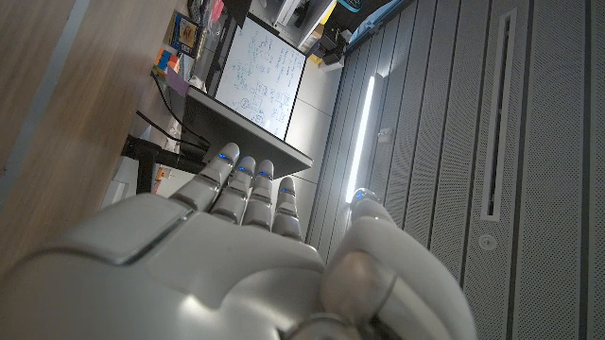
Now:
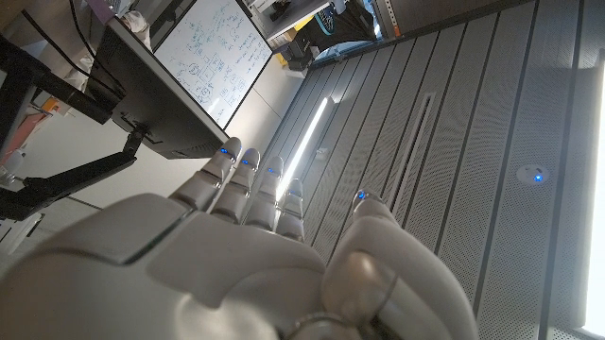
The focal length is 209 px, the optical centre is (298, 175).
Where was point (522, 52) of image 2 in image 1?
out of view
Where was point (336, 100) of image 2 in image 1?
[384, 74]
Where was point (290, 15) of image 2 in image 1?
[313, 13]
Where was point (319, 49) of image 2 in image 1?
[351, 31]
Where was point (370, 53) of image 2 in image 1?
[409, 6]
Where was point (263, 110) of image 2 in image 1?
[311, 113]
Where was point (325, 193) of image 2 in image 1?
[401, 175]
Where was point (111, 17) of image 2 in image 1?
[187, 87]
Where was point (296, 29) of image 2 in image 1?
[322, 23]
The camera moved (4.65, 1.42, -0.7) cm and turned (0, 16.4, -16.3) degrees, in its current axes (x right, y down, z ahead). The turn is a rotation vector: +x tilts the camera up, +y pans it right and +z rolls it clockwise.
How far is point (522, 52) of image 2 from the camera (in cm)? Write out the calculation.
Match in image 1: out of view, so can't triangulate
Estimated depth ≈ 136.2 cm
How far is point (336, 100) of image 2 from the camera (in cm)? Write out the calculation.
Match in image 1: (384, 74)
Lens distortion: small, but non-square pixels can throw off triangulation
Estimated depth ≈ 222.5 cm
